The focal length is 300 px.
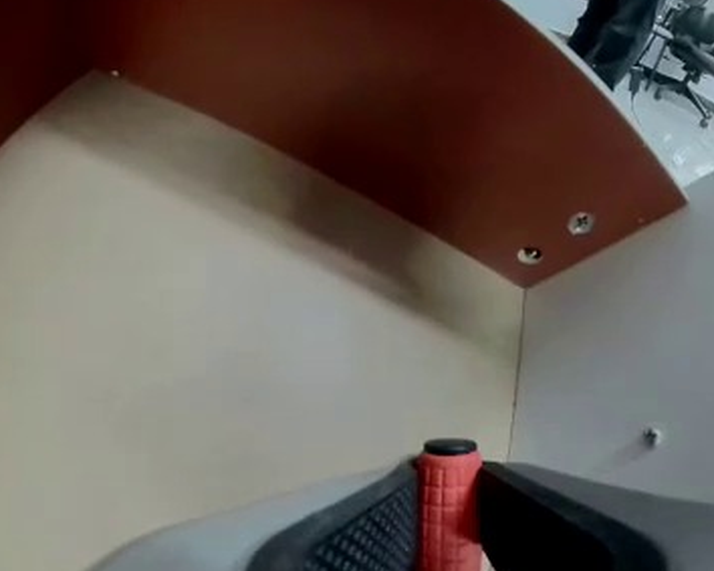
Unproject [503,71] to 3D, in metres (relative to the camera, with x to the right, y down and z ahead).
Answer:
(0.048, -0.081, 0.093)

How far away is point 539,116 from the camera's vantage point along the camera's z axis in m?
0.097

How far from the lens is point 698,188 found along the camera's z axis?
0.242ft

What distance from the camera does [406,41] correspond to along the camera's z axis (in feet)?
0.326

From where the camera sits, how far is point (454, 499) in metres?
0.085

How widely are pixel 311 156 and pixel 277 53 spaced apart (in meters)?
0.049

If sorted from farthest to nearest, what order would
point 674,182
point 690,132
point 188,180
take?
point 690,132, point 188,180, point 674,182

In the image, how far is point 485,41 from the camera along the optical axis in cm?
8.8

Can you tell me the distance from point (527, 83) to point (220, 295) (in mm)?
142

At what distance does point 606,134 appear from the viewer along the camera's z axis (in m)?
0.087

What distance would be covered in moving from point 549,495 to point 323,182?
158 millimetres

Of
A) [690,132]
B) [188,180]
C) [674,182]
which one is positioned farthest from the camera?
[690,132]

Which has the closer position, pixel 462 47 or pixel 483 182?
pixel 462 47

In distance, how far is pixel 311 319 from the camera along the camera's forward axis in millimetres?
129

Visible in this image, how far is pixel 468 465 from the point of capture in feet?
0.288

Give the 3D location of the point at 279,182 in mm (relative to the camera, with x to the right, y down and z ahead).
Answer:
(-38, -48, 147)

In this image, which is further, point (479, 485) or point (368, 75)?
point (368, 75)

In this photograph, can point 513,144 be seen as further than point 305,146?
No

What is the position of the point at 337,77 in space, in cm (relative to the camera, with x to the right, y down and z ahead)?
(-1.2, -8.6, 11.9)

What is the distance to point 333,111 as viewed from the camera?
0.428 feet

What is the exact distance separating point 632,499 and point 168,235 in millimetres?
183

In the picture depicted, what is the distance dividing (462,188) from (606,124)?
0.068 m

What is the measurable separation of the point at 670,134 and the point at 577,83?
7.435 feet
